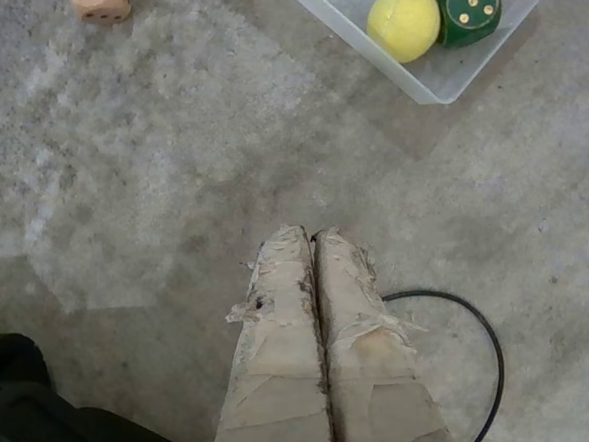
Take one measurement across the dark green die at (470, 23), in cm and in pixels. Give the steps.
Real size ≈ 4.9 cm
Endpoints: (441, 23), (498, 23)
Size in the image = 498 - 441 = 57 px
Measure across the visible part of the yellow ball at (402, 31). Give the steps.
Real size ≈ 6.2 cm
Endpoints: (367, 31), (438, 31)
Size in the image = 438 - 367 = 71 px
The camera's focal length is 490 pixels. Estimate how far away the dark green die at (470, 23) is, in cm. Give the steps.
Distance = focal length * real size / size in the image = 490 * 4.9 / 57 = 42.1 cm
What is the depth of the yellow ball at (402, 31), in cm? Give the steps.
Distance = focal length * real size / size in the image = 490 * 6.2 / 71 = 42.8 cm
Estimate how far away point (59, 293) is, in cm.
54.5
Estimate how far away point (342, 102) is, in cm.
49.2
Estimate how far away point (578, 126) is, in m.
0.480
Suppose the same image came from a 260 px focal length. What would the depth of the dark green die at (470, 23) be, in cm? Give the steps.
Distance = focal length * real size / size in the image = 260 * 4.9 / 57 = 22.4 cm
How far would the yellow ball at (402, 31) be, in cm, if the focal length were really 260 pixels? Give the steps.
Distance = focal length * real size / size in the image = 260 * 6.2 / 71 = 22.7 cm
